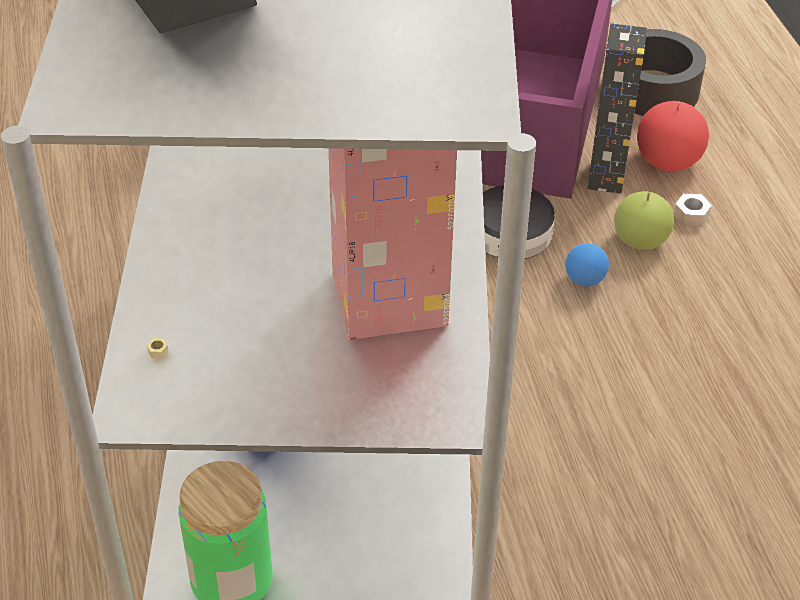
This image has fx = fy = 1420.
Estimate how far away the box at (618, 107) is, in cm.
142.0
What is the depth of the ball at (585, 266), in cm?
138.7
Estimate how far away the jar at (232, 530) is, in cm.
107.3
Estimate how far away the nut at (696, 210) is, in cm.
146.1
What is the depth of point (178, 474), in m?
1.242
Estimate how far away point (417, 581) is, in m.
1.167
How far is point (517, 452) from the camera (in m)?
1.271
